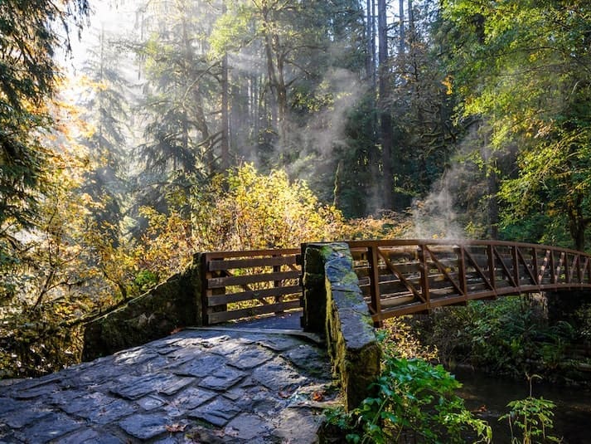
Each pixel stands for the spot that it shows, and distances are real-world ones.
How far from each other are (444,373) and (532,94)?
977 cm

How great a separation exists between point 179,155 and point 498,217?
47.7 feet

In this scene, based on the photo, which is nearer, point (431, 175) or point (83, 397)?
point (83, 397)

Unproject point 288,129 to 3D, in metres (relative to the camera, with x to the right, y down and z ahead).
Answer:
(-0.29, -4.04, 17.93)

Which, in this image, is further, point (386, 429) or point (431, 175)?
point (431, 175)

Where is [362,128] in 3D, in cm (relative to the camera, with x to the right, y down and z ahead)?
(353, -491, 2130)

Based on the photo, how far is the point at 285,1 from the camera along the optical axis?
53.7 feet

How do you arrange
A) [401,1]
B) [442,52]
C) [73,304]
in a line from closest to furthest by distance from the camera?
[73,304], [442,52], [401,1]

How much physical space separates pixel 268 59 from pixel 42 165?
13341 mm

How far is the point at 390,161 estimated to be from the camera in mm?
19972

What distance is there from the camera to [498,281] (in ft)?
31.0

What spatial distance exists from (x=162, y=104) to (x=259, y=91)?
499 inches

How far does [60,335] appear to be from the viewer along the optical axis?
273 inches

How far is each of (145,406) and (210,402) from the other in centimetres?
56

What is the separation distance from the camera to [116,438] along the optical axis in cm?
308

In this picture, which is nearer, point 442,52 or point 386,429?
point 386,429

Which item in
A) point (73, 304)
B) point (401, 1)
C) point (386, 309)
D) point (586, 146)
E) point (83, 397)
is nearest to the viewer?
point (83, 397)

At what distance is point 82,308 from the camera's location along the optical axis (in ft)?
24.9

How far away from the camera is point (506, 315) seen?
13.2 metres

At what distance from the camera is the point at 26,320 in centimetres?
631

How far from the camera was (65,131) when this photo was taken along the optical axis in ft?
28.6

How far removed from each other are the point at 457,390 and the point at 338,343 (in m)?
8.95

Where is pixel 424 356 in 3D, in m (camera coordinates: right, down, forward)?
(3.78, 3.93, 11.84)
